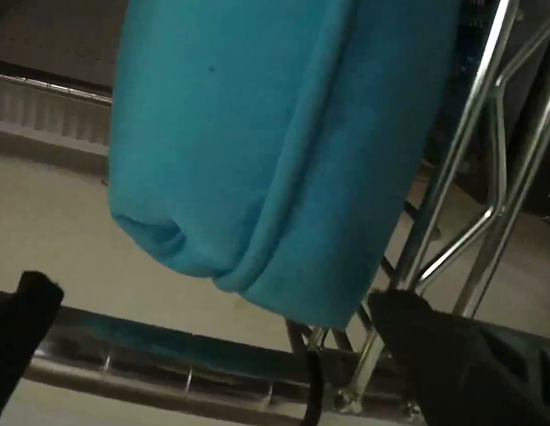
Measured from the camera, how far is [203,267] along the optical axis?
0.428 ft

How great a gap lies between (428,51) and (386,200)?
37mm

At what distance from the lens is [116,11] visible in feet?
2.061

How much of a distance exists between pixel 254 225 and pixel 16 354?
5.9 cm

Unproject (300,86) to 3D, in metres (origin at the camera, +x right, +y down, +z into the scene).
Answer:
(0.006, -0.027, 0.105)

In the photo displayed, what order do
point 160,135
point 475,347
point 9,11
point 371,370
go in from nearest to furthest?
point 475,347, point 160,135, point 371,370, point 9,11

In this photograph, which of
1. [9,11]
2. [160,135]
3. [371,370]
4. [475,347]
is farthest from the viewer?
[9,11]

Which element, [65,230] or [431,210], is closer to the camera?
[431,210]

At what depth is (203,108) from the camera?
0.363 feet

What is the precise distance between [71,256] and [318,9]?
656 mm

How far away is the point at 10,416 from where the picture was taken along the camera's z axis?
794 mm

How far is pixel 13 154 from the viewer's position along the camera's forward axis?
62.7 centimetres

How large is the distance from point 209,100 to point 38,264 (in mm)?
657

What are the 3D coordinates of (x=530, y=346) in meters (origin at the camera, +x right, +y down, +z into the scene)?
(0.043, 0.022, 0.084)

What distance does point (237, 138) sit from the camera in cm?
11.0

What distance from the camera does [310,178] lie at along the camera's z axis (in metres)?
0.114

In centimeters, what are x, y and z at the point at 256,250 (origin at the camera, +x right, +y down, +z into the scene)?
(-0.4, 0.9, 12.0)

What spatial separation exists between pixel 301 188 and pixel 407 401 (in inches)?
3.55

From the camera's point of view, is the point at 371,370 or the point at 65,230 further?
the point at 65,230

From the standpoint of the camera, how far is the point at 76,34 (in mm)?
634

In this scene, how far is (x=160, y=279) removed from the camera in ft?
2.317

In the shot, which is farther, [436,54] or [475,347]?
[436,54]
